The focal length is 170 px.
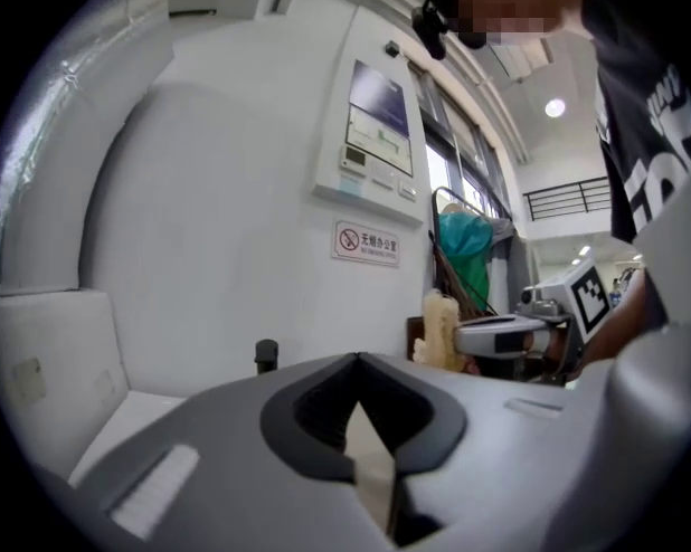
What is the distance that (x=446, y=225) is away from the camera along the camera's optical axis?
644 millimetres

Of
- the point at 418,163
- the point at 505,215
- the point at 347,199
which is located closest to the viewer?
the point at 347,199

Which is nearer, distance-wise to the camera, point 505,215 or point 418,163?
point 418,163

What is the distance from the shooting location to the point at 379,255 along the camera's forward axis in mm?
540

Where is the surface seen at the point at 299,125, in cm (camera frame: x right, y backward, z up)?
(-14.8, -40.8, 46.3)

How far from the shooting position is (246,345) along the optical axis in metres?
0.35

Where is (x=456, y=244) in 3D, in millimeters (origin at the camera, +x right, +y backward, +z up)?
(461, -613, 132)

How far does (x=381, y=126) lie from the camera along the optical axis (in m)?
0.51

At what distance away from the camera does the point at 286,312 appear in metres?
0.40

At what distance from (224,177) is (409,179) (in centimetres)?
60.4

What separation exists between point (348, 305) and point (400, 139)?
69.1cm

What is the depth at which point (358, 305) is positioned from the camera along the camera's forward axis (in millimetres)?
496

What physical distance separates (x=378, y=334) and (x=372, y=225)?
0.36m

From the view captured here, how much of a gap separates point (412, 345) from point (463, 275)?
0.37 meters

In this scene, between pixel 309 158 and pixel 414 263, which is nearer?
pixel 309 158

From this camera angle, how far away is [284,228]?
0.41 meters

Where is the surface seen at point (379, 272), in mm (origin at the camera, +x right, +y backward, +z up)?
(110, -537, 13)

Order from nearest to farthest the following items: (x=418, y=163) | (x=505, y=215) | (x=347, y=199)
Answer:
(x=347, y=199) < (x=418, y=163) < (x=505, y=215)

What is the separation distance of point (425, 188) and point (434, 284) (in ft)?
1.32

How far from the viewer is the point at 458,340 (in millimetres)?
138

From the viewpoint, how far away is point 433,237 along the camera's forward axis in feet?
1.94

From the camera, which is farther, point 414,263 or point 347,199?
point 414,263

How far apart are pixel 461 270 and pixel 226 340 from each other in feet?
2.73
